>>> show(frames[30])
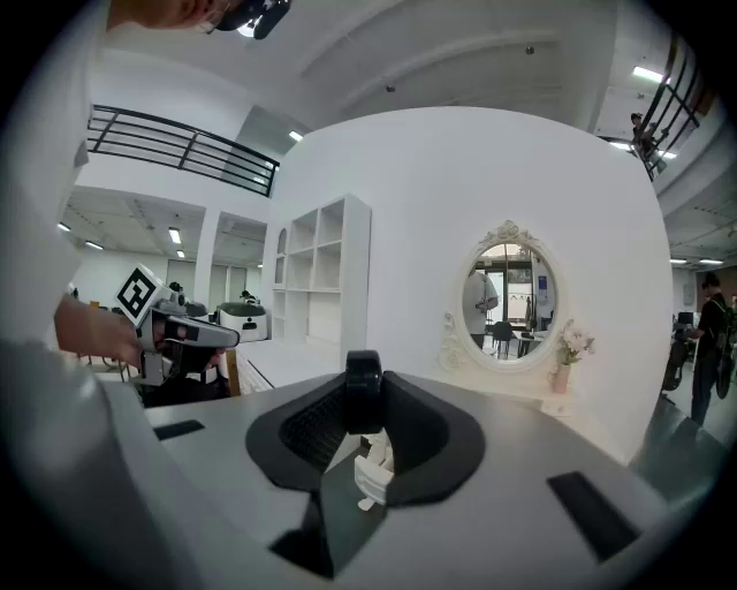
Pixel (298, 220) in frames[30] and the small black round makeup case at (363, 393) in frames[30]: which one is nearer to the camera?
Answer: The small black round makeup case at (363, 393) in frames[30].
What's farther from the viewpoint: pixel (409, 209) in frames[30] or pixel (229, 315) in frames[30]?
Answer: Pixel (229, 315) in frames[30].
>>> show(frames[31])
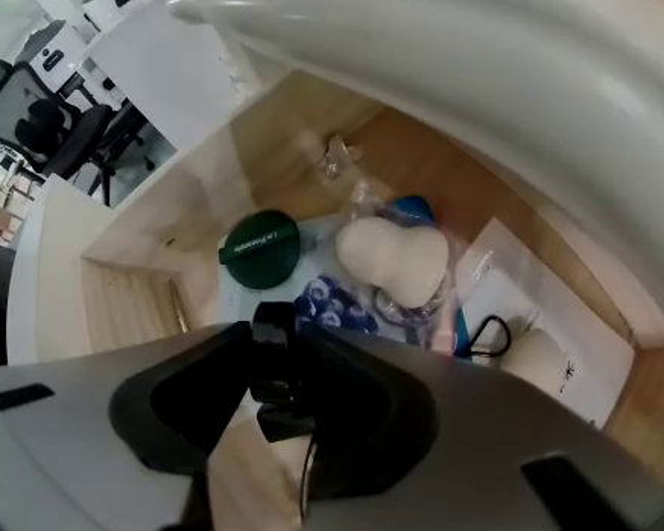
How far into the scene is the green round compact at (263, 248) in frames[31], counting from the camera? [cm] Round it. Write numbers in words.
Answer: Fourteen centimetres.
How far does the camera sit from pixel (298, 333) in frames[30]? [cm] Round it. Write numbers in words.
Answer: One hundred fifty-seven centimetres.
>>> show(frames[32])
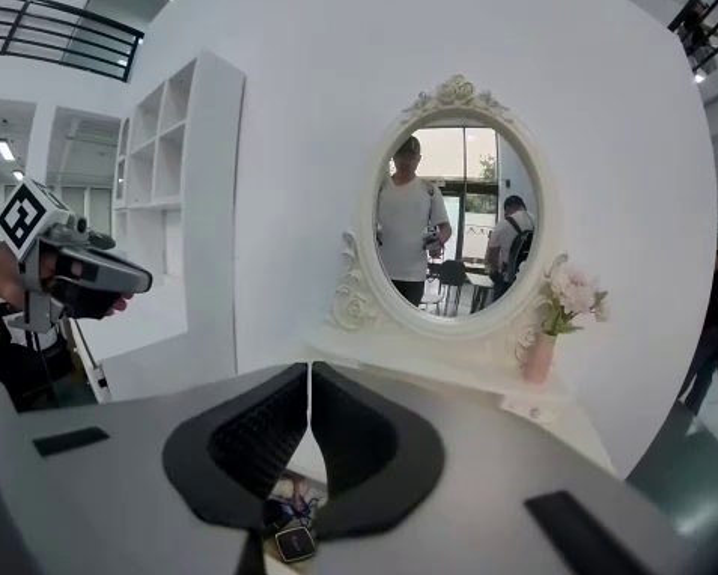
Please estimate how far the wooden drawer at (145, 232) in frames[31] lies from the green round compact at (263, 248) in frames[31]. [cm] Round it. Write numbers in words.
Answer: Eight centimetres.
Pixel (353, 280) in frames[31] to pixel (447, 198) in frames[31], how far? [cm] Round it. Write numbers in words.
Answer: Eight centimetres.
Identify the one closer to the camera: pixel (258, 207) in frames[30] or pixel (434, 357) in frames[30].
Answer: Pixel (434, 357) in frames[30].
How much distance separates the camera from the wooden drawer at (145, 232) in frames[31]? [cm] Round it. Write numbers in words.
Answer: Eleven centimetres.
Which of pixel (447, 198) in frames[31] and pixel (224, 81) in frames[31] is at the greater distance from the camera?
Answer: Pixel (224, 81) in frames[31].
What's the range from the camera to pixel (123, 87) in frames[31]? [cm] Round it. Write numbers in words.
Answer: Twenty-nine centimetres.
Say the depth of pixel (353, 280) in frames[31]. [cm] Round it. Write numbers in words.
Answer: Fourteen centimetres.
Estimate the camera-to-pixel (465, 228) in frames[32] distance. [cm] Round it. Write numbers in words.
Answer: Sixty-one centimetres.
